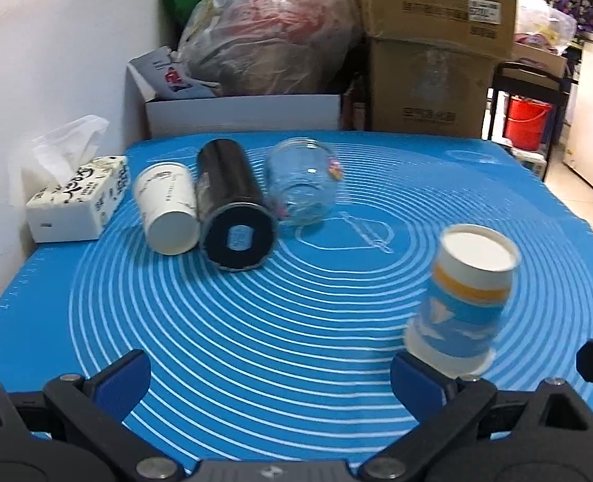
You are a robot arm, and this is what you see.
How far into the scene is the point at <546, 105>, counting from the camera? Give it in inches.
about 75.8 in
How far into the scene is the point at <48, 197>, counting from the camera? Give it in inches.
about 14.1 in
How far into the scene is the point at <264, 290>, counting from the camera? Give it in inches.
about 12.5 in
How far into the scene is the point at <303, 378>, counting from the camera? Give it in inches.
about 9.6 in
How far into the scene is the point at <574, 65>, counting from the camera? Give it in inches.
about 68.2 in
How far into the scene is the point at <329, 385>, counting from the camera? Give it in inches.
about 9.4 in
